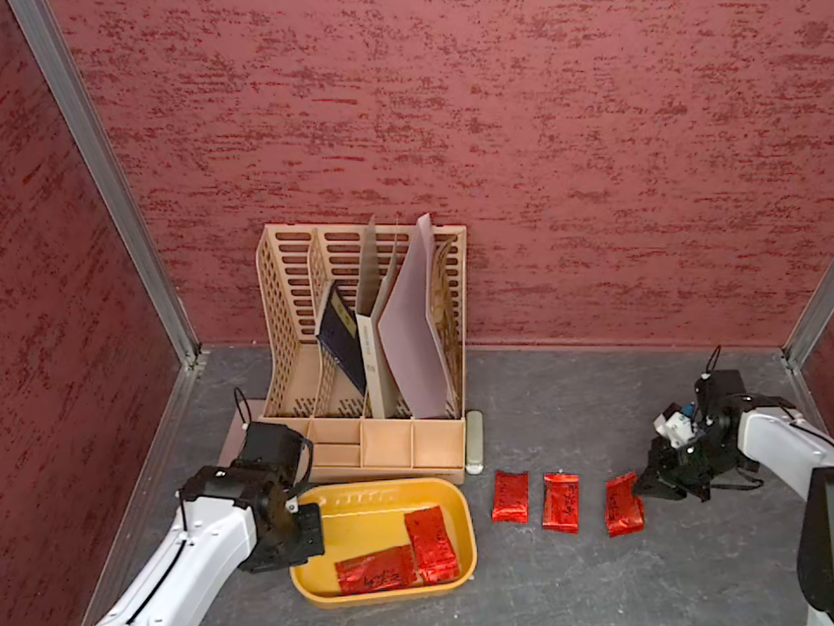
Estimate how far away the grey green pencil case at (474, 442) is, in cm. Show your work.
Physical size ≈ 11.1 cm
Endpoints: (474, 409), (474, 474)
Size in the image = 474 - 409 = 65 px
Focal length ≈ 640 px
Depth = focal length · physical size / size in the image = 640 · 11.1 / 65 = 109.3 cm
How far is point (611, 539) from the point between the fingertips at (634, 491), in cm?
8.2
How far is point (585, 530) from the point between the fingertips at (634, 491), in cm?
9.7
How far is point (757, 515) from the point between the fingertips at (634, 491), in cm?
20.9
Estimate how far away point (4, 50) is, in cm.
77.4
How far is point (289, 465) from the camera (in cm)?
70.7
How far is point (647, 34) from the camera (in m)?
0.828
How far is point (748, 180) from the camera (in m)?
0.996
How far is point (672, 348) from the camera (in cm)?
127.5
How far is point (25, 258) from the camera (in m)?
0.811
